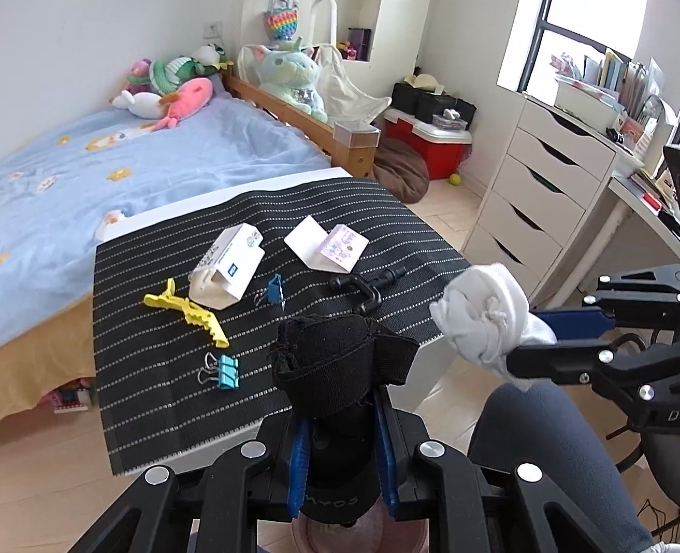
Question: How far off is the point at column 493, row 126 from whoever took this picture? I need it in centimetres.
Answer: approx. 142.0 centimetres

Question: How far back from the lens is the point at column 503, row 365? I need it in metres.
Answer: approx. 0.130 metres

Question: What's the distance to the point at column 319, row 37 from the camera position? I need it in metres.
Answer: approx. 1.188 metres

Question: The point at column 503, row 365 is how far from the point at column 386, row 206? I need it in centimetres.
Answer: approx. 34.5 centimetres

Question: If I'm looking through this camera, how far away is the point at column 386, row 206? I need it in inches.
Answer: approx. 17.6 inches

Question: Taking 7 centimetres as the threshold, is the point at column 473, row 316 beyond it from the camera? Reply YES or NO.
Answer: YES

